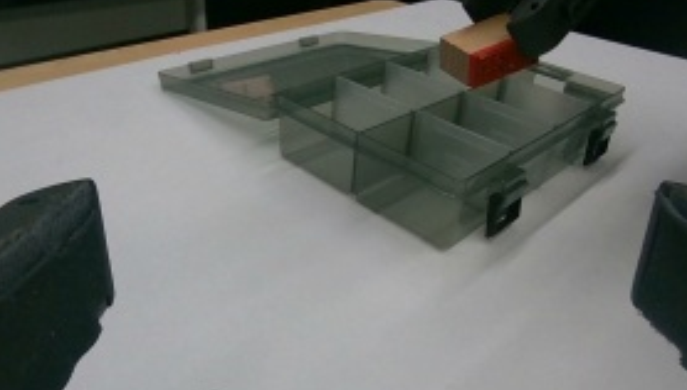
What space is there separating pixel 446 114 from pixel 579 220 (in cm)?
9.9

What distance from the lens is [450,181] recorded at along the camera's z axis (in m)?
0.25

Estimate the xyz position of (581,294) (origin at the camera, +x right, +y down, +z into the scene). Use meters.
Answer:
(0.110, 0.046, 0.247)

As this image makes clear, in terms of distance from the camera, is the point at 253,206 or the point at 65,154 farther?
the point at 65,154

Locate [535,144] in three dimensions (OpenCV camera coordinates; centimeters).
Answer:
(10.0, -2.6, 28.3)

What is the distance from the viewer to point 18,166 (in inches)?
12.04

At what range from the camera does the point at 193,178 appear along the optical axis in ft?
1.01

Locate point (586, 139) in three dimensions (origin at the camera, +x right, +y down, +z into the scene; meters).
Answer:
(0.153, -0.035, 0.341)

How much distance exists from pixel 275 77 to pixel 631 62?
37.3cm

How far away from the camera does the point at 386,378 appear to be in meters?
0.20

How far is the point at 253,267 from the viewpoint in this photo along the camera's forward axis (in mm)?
246

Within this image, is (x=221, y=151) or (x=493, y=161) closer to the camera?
(x=493, y=161)

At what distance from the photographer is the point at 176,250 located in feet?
0.83

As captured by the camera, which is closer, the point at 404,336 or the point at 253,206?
the point at 404,336

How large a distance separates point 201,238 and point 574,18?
19.0cm

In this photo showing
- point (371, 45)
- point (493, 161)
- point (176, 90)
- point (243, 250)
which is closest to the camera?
point (243, 250)

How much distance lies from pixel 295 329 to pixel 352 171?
10.6 centimetres

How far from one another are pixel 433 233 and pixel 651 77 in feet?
1.24

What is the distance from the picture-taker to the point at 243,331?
213 millimetres

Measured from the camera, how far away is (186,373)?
19.3cm

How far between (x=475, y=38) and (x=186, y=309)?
16.5 cm

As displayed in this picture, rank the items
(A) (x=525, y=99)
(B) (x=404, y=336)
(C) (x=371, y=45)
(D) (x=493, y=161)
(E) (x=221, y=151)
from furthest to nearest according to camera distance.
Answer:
(C) (x=371, y=45) > (A) (x=525, y=99) > (E) (x=221, y=151) > (D) (x=493, y=161) > (B) (x=404, y=336)

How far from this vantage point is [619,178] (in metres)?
0.34
